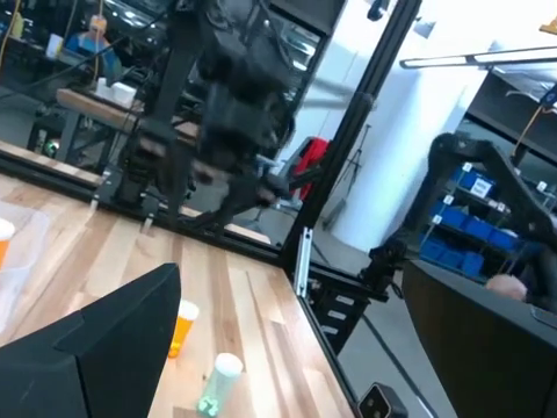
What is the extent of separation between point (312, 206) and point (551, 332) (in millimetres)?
762

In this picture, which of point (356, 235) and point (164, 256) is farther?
point (356, 235)

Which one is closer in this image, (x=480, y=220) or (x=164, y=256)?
(x=164, y=256)

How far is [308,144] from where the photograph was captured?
334.2 centimetres

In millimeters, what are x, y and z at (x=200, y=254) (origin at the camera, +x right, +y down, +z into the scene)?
(-153, 89, 723)

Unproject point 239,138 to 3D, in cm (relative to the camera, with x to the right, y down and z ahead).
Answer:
(-4.4, -7.8, 41.5)

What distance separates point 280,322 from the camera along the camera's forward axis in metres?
0.624

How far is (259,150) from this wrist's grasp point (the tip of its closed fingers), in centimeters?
32.9

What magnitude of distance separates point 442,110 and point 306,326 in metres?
4.408

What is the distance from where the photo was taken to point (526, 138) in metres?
5.151

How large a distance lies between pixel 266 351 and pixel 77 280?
10.76 inches

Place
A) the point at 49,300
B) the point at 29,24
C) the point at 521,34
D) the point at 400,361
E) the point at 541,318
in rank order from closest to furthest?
the point at 541,318 < the point at 49,300 < the point at 400,361 < the point at 521,34 < the point at 29,24

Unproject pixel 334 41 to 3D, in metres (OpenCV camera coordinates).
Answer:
(0.686, -2.073, 4.703)

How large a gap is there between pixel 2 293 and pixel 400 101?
15.645ft

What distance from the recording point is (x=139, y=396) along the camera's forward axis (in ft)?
0.256

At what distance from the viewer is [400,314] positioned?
377.5 centimetres

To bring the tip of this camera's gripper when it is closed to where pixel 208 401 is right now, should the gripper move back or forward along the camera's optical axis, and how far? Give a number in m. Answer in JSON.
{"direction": "forward", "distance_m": 0.265}

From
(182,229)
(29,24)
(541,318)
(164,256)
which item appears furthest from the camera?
(29,24)

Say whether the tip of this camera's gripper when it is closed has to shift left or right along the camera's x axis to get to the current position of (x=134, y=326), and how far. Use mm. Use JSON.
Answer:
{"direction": "left", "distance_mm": 33}

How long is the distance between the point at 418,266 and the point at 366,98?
29.14 inches

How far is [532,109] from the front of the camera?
5.088m

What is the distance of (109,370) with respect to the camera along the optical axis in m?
0.066

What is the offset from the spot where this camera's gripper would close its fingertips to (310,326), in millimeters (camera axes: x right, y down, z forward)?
(51, 184, 545)

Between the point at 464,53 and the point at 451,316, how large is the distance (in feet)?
14.492

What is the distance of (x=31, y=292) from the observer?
0.416 meters

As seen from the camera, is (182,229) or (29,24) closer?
(182,229)

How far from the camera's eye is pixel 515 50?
10.389ft
